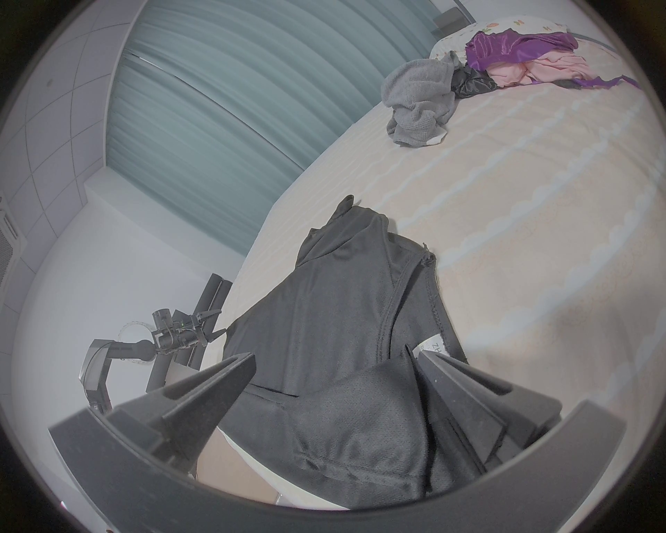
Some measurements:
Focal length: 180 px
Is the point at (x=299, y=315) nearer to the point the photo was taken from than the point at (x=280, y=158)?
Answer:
yep
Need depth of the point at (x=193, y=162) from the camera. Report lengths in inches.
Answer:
55.2
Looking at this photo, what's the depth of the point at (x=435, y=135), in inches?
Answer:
9.1
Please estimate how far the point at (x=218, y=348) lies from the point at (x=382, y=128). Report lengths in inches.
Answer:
37.9
